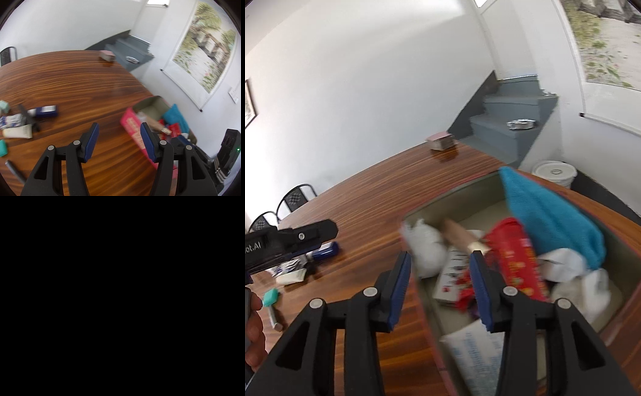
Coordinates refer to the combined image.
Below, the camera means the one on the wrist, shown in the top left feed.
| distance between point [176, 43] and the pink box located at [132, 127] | 129cm |
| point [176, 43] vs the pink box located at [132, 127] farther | point [176, 43] |
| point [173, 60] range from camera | 102cm |
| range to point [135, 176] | 16cm |
